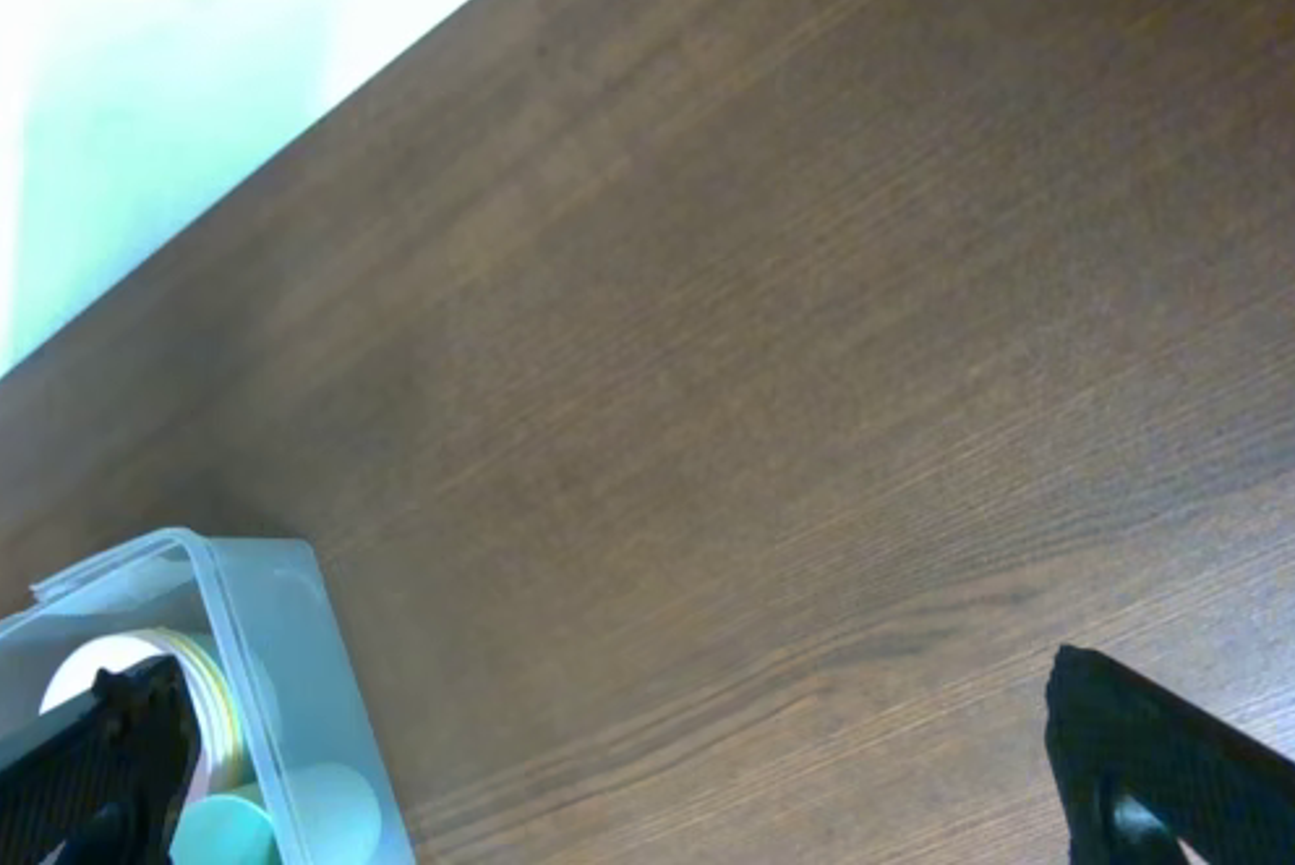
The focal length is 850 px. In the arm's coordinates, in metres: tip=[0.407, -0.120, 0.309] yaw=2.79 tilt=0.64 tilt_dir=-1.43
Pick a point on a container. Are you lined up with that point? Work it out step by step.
Container: pixel (233, 589)
Spot straight below the gripper: (830, 550)
Offset right in the image ≈ -0.268 m
Offset up in the image ≈ -0.021 m
Image right, in the arm's axes = (cos(yaw), sin(yaw)) = (cos(2.79), sin(2.79)) = (-0.939, 0.344)
Image up, in the arm's axes = (-sin(yaw), cos(yaw)) = (-0.344, -0.939)
Move = offset right × image right + offset up × image up = -0.268 × (-0.939, 0.344) + (-0.021) × (-0.344, -0.939) = (0.259, -0.072) m
Goal = tip + move = (0.407, -0.120) + (0.259, -0.072) = (0.666, -0.192) m
Length of the move = √(0.259² + (-0.072)²) = 0.269 m
Lined up (within 0.02 m)? 0.269 ≥ 0.02, so no
